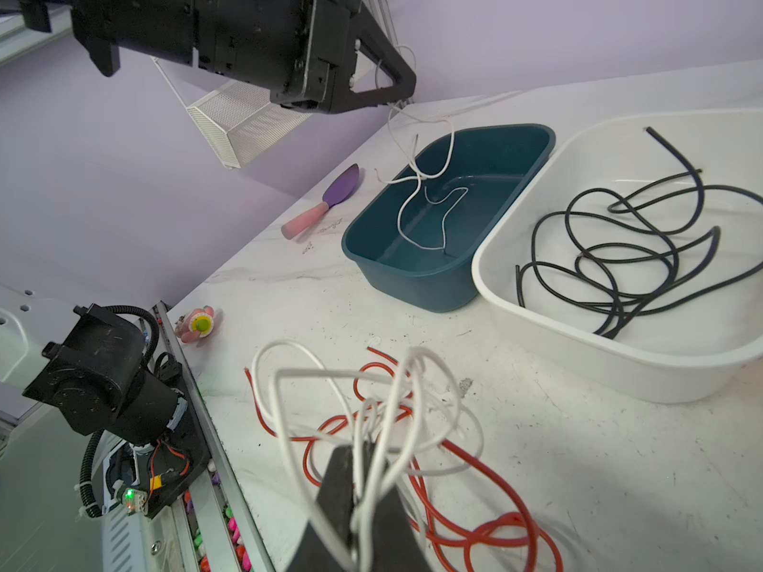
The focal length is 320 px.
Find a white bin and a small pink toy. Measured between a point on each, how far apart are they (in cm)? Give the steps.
White bin: pixel (644, 364), depth: about 17.4 cm
Small pink toy: pixel (195, 324), depth: about 45.2 cm
Difference across the image: about 38.0 cm
Depth difference = 45.2 - 17.4 = 27.8 cm
Distance = sqrt(difference across the image^2 + depth difference^2) = sqrt(38.0^2 + 27.8^2) = 47.1 cm
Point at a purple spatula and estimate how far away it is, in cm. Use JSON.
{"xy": [342, 187], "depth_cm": 60.9}
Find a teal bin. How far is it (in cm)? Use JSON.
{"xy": [500, 153], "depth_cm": 40.9}
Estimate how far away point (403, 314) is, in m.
0.344
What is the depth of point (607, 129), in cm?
31.4
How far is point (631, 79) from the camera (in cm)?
46.6
